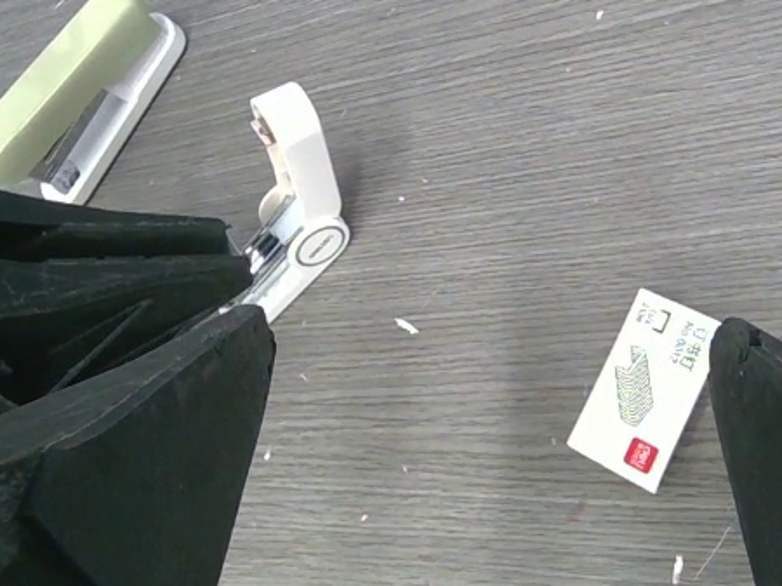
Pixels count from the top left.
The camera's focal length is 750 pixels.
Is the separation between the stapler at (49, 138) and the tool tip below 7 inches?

Nope

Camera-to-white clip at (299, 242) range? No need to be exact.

It's 11 inches away.

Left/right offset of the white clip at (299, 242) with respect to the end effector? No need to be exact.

Looks like 3 inches to the left.

